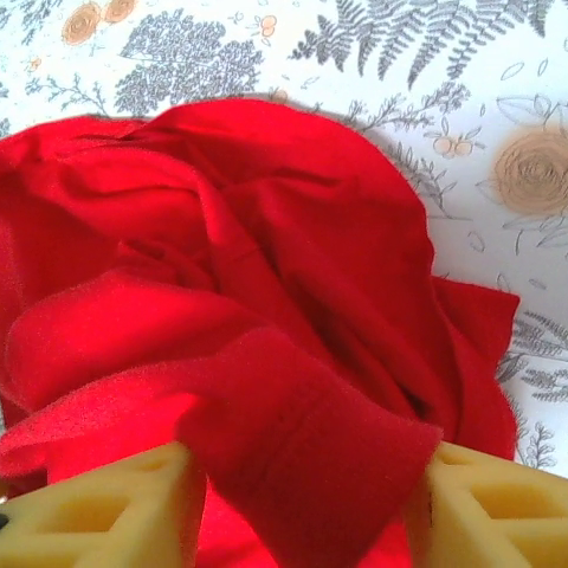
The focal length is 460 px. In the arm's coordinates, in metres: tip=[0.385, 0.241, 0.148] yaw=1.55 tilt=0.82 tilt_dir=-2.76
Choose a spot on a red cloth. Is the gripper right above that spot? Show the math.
Red cloth: pixel (227, 255)
Spot straight below the gripper: (301, 459)
Gap right in the image ≈ -0.073 m
Gap up in the image ≈ 0.086 m
Image right, in the arm's axes = (cos(yaw), sin(yaw)) = (cos(1.55), sin(1.55)) = (0.021, 1.000)
Image up, in the arm's axes = (-sin(yaw), cos(yaw)) = (-1.000, 0.021)
Move = gap right × image right + gap up × image up = -0.073 × (0.021, 1.000) + 0.086 × (-1.000, 0.021) = (-0.088, -0.071) m
Target = tip + move = (0.385, 0.241) + (-0.088, -0.071) = (0.297, 0.170) m
Distance to move = √((-0.088)² + (-0.071)²) = 0.113 m
Lined up (within 0.02 m)? 0.113 ≥ 0.02, so no
